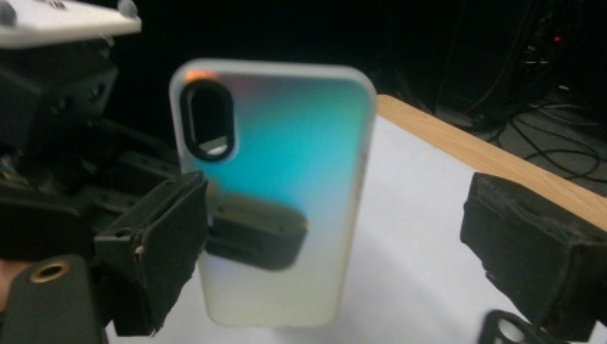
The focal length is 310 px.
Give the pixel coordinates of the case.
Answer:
[287,179]

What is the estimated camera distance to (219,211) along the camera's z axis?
5.00 inches

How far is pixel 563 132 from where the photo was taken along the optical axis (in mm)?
1503

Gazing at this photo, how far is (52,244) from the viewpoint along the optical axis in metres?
0.107

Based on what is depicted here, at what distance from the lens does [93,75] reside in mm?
140

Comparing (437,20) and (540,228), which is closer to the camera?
(540,228)

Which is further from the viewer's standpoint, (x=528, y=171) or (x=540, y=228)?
(x=528, y=171)

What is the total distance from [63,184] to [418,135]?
1.578 feet

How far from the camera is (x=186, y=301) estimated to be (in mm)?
291

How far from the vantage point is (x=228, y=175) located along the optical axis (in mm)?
123

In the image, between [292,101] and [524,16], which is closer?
[292,101]

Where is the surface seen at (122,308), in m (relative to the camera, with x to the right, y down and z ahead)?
(-0.036, 0.027, 0.061)

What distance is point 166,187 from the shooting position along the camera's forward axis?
7.7cm

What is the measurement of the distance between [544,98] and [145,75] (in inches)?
79.69

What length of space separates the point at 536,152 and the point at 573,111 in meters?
0.491

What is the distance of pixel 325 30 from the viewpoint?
1.353m

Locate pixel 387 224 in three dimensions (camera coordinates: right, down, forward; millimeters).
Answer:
(94, 59, 347)

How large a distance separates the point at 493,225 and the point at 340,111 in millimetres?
51
